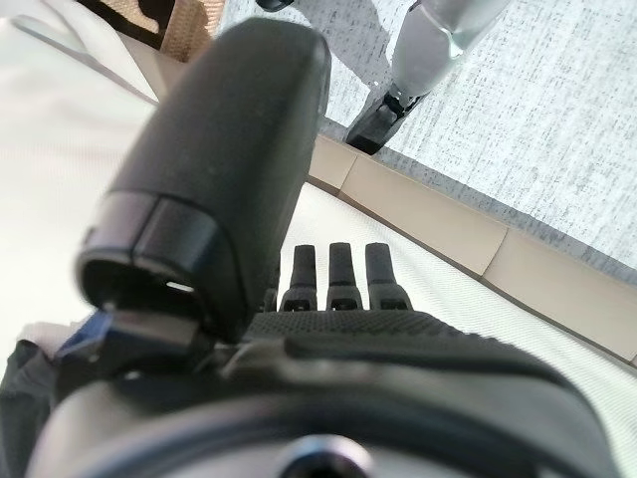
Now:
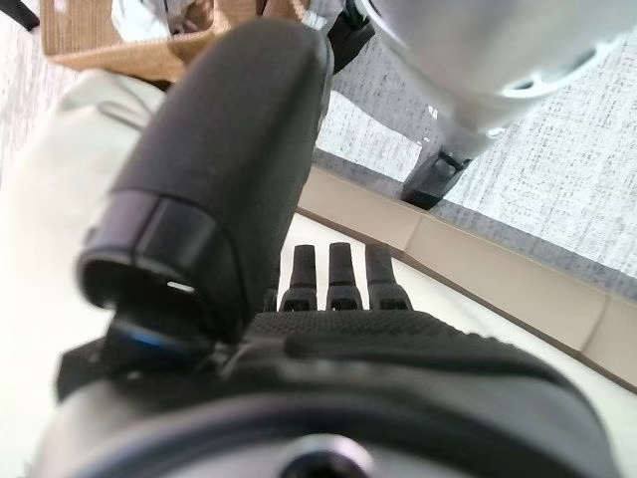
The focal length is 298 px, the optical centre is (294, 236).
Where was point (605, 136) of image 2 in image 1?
[530, 90]
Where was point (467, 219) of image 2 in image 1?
[405, 166]
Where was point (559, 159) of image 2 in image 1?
[489, 111]
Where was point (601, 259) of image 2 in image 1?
[516, 204]
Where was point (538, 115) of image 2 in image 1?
[475, 65]
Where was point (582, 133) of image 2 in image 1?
[511, 86]
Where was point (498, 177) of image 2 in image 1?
[435, 127]
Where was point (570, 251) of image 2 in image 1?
[491, 197]
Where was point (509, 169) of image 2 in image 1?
[445, 119]
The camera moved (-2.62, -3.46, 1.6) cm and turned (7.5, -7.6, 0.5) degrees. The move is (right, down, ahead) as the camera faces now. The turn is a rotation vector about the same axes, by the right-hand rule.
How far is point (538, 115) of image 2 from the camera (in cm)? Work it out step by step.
Same point in image 1: (475, 65)
Lens distortion: small
Without the rotation = (475, 65) rotated by (-7.5, 7.6, -0.5) degrees = (518, 99)
Parallax in x = 518 - 538 = -20 px
Pixels from centre = 518 - 294 = 224 px
Depth = (focal length * move right - pixels from centre * move ahead) / parallax = (298 * (-2.62) - 224 * 1.6) / (-20) = (-780.76 - 358.4) / (-20) = -1139.16 / (-20) = 57.0 cm
